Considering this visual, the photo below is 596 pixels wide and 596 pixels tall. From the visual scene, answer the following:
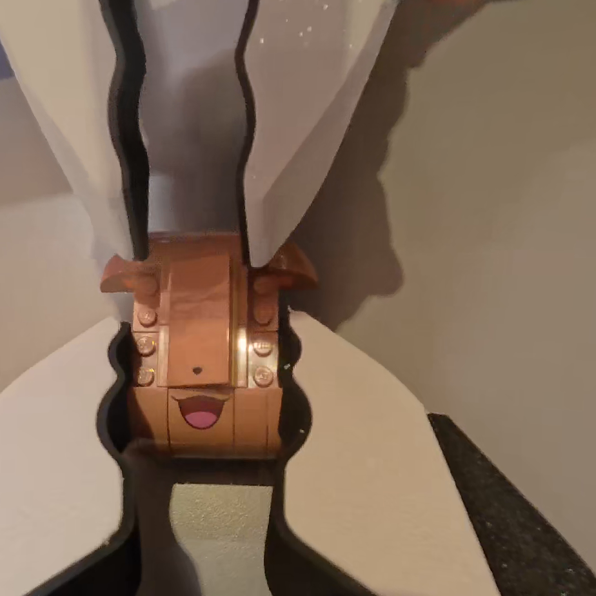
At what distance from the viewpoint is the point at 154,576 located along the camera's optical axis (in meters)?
0.132

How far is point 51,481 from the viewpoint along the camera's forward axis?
7.1 centimetres

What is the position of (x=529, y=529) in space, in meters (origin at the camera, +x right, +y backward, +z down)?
(0.031, -0.076, 0.033)

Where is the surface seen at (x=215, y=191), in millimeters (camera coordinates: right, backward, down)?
(-32, -190, -37)

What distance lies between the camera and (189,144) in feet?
0.652

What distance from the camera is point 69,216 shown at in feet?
0.588

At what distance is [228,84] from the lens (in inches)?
8.38

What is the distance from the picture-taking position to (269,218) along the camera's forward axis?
11.4 cm

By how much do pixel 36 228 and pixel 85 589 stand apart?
0.147 m

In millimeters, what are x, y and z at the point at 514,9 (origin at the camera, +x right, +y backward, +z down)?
(82, -244, -113)

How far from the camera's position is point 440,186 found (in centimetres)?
20.2

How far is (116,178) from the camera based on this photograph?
10.6cm

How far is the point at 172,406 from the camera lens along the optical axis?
12.0 centimetres
